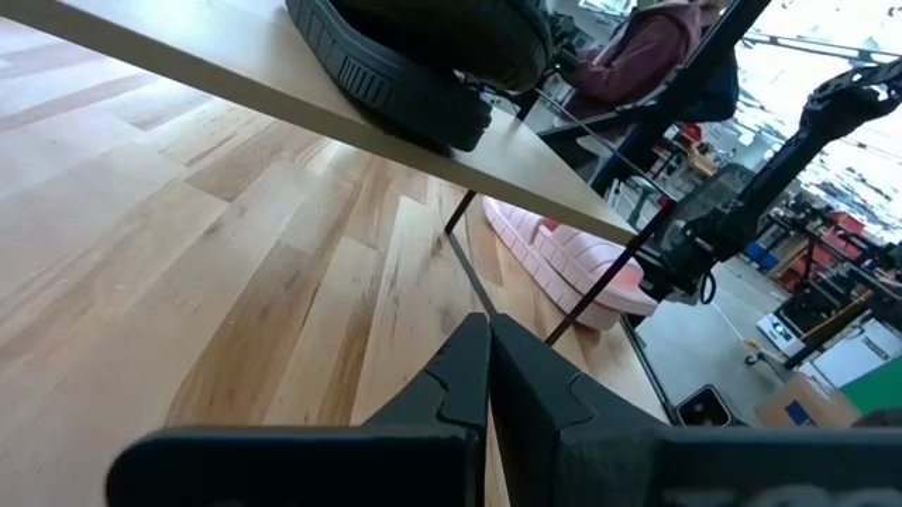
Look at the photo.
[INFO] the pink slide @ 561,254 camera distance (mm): 518
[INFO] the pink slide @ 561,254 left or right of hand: right
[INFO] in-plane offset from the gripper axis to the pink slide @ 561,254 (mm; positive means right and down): [111, 118]
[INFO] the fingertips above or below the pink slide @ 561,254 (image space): below
